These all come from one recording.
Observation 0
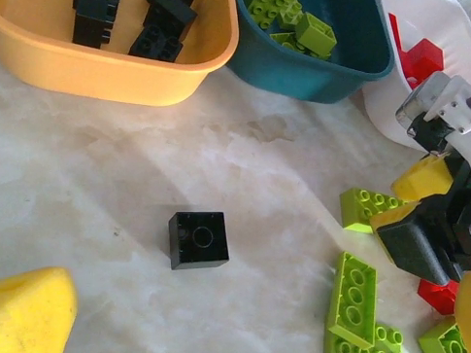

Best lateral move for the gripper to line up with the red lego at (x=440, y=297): right.
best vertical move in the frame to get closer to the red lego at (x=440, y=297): down
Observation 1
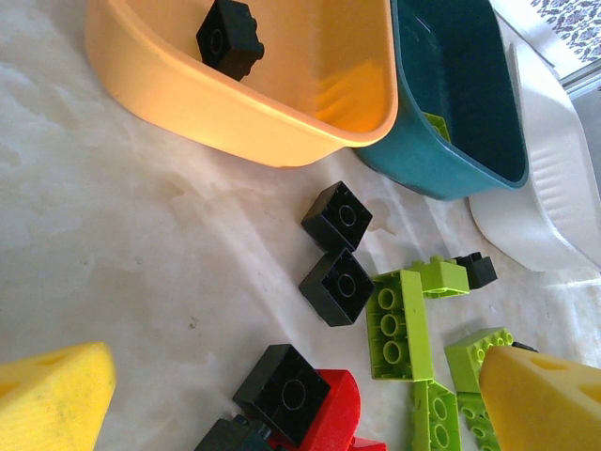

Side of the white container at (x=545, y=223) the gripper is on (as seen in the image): left
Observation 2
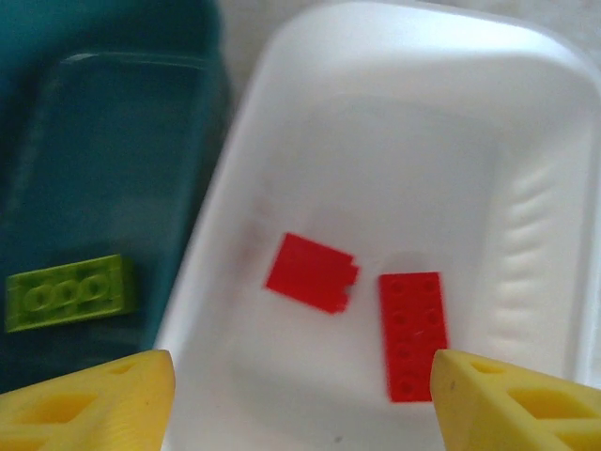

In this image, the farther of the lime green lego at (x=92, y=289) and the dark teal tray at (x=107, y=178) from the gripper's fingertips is the dark teal tray.
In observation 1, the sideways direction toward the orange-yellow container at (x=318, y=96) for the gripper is right.
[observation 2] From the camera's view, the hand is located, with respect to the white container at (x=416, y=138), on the left.
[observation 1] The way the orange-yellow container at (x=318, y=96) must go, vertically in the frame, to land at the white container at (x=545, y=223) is down.
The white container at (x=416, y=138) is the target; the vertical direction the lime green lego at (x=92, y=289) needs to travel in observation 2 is up.
